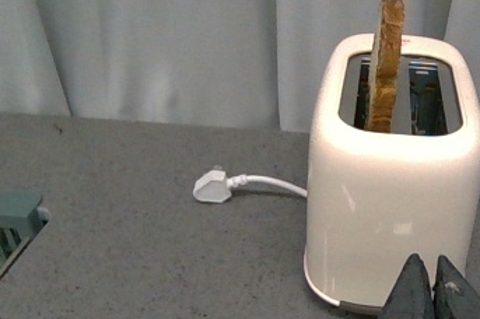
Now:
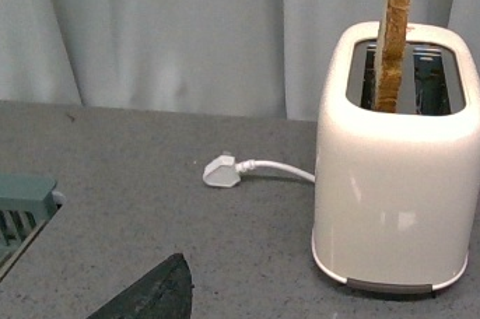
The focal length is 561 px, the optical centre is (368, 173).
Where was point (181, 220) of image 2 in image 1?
[169, 237]
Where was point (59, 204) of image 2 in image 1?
[44, 221]
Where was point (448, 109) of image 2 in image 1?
[444, 126]
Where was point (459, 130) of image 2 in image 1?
[455, 150]
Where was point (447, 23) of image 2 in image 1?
[443, 33]
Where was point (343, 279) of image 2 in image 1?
[336, 301]
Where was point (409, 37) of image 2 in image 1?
[404, 50]
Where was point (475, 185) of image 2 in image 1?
[472, 206]
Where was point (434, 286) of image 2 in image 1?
hidden
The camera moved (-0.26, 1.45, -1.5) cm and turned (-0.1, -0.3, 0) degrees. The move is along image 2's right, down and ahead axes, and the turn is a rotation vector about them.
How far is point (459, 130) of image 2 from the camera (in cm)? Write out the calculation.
Same point in image 1: (455, 150)
Lens distortion: small
Corrected for the turn = (455, 150) rotated by (0.1, 0.3, 0) degrees = (458, 149)
Parallax in y = 149 - 130 = 19 px
Pixels from centre = 149 - 173 = -24 px
Depth = (focal length × move down - pixels from centre × move ahead) / parallax = (561 × 1.45 - (-24) × (-1.5)) / 19 = (813.45 - 36) / 19 = 777.45 / 19 = 40.9 cm
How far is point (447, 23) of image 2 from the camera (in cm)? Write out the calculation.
Same point in image 1: (443, 33)
Lens distortion: small
Corrected for the turn = (443, 33) rotated by (0.1, 0.3, 0) degrees = (446, 32)
Parallax in y = 32 - 23 = 9 px, too small to triangulate
Estimated depth ≈ 67.6 cm
